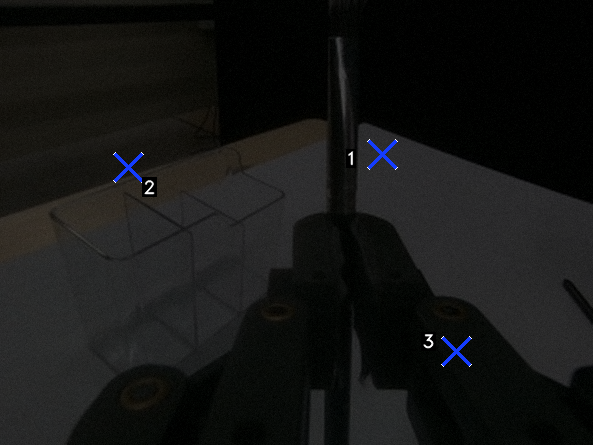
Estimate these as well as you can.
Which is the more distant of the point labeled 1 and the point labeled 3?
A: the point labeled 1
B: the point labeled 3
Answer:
A
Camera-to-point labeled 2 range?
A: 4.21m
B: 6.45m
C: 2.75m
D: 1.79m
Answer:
D
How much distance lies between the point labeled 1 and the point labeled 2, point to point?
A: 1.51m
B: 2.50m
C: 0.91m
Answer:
A
